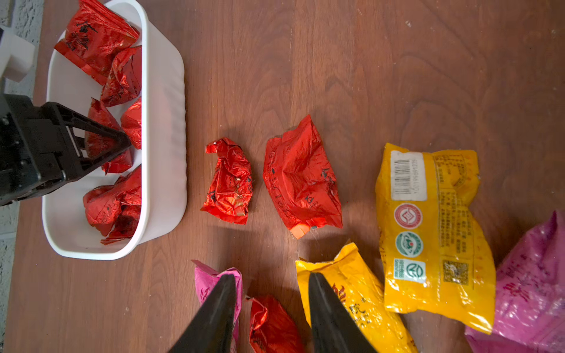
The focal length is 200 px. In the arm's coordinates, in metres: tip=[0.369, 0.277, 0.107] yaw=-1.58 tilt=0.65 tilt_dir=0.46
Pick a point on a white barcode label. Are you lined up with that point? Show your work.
White barcode label: pixel (407, 163)
Where the gripper would land if it went straight down: (308, 244)
Gap right in the picture ≈ 0.074 m
Gap up in the picture ≈ 0.063 m
Picture right, in the arm's axes = (cos(yaw), sin(yaw)) = (cos(-1.58), sin(-1.58)) = (-0.009, -1.000)
Picture up, in the arm's axes = (-sin(yaw), cos(yaw)) = (1.000, -0.009)
Move = gap right · picture right + gap up · picture up = 0.074 · (-0.009, -1.000) + 0.063 · (1.000, -0.009) = (0.062, -0.075) m
Goal = tip + move = (0.369, 0.277) + (0.062, -0.075) = (0.431, 0.202) m
Distance to move = √(0.062² + (-0.075)²) = 0.097 m
Lined up (within 0.02 m)? 0.097 ≥ 0.02, so no
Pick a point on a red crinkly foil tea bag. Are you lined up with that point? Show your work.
Red crinkly foil tea bag: pixel (299, 177)
Where the gripper would land if it went straight down: (308, 244)
Gap right in the picture ≈ -0.004 m
Gap up in the picture ≈ 0.056 m
Picture right, in the arm's axes = (cos(yaw), sin(yaw)) = (cos(-1.58), sin(-1.58)) = (-0.009, -1.000)
Picture up, in the arm's axes = (-sin(yaw), cos(yaw)) = (1.000, -0.009)
Move = gap right · picture right + gap up · picture up = -0.004 · (-0.009, -1.000) + 0.056 · (1.000, -0.009) = (0.056, 0.003) m
Goal = tip + move = (0.369, 0.277) + (0.056, 0.003) = (0.425, 0.280) m
Distance to move = √(0.056² + 0.003²) = 0.056 m
Lined up (within 0.02 m)? 0.056 ≥ 0.02, so no
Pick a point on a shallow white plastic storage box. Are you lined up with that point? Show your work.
Shallow white plastic storage box: pixel (73, 238)
Where the gripper would land if it went straight down: (308, 244)
Gap right in the picture ≈ -0.253 m
Gap up in the picture ≈ -0.003 m
Picture right, in the arm's axes = (cos(yaw), sin(yaw)) = (cos(-1.58), sin(-1.58)) = (-0.009, -1.000)
Picture up, in the arm's axes = (-sin(yaw), cos(yaw)) = (1.000, -0.009)
Move = gap right · picture right + gap up · picture up = -0.253 · (-0.009, -1.000) + (-0.003) · (1.000, -0.009) = (-0.001, 0.253) m
Goal = tip + move = (0.369, 0.277) + (-0.001, 0.253) = (0.368, 0.530) m
Distance to move = √((-0.001)² + 0.253²) = 0.253 m
Lined up (within 0.02 m)? 0.253 ≥ 0.02, so no
